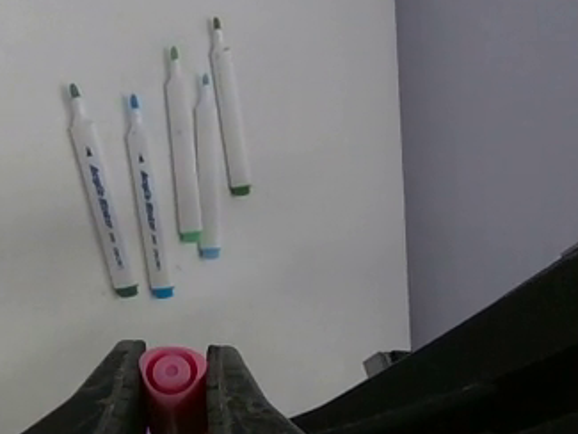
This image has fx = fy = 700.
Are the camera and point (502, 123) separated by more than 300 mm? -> yes
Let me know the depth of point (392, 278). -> 721 mm
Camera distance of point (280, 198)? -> 514 mm
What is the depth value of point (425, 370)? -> 177 mm
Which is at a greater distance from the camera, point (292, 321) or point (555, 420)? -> point (292, 321)
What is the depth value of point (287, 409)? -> 519 mm
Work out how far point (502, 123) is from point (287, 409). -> 396 mm
